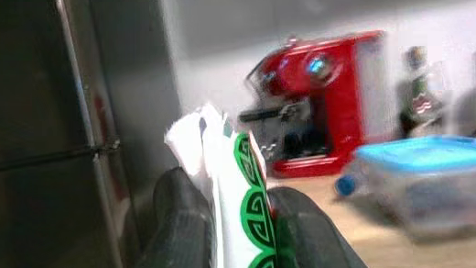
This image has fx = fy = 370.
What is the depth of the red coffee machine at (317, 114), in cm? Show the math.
True size ≈ 25.2 cm
Edge pixels: (310, 41), (324, 174)
Apparent size = √((324 - 310)² + (174 - 41)²) = 134 px
Depth = focal length × true size / apparent size = 370 × 25.2 / 134 = 69.6 cm
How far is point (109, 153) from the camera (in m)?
0.496
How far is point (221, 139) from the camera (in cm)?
9.4
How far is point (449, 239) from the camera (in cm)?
35.7
